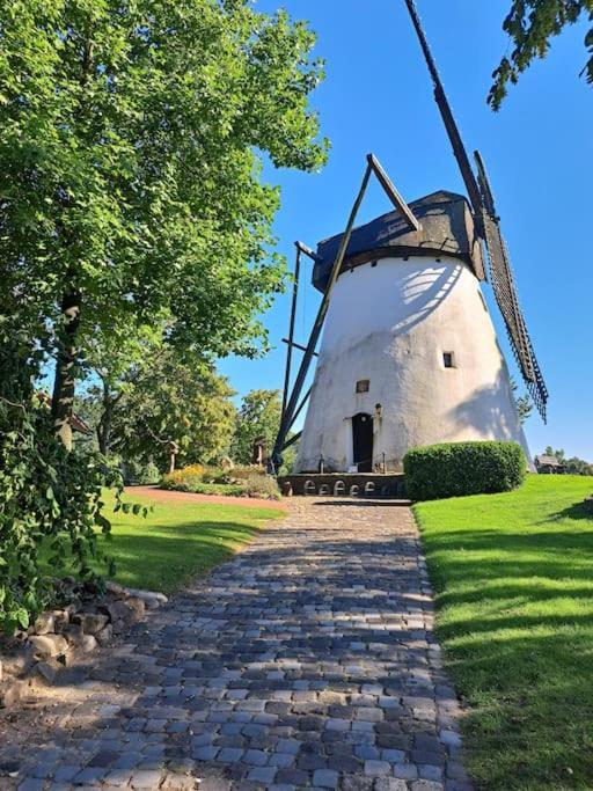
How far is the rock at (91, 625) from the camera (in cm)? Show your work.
Edges: (72, 622), (108, 623)
Actual size ≈ 30.0 cm
Size in the image = √((108 - 72)² + (623 - 622)²) = 36 px
Focal length ≈ 550 px
Distance from the camera = focal length × actual size / size in the image = 550 × 30.0 / 36 = 458.3 cm
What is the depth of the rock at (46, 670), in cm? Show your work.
Edges: (34, 665), (62, 665)
Actual size ≈ 19.2 cm
Size in the image = 62 - 34 = 28 px
Distance from the camera = focal length × actual size / size in the image = 550 × 19.2 / 28 = 377.1 cm
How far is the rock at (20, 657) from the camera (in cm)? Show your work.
Edges: (0, 670), (34, 652)
Actual size ≈ 26.9 cm
Size in the image = √((34 - 0)² + (670 - 652)²) = 38 px
Distance from the camera = focal length × actual size / size in the image = 550 × 26.9 / 38 = 389.3 cm
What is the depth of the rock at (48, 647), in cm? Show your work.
Edges: (31, 647), (67, 644)
Actual size ≈ 26.8 cm
Size in the image = √((67 - 31)² + (647 - 644)²) = 36 px
Distance from the camera = focal length × actual size / size in the image = 550 × 26.8 / 36 = 409.4 cm
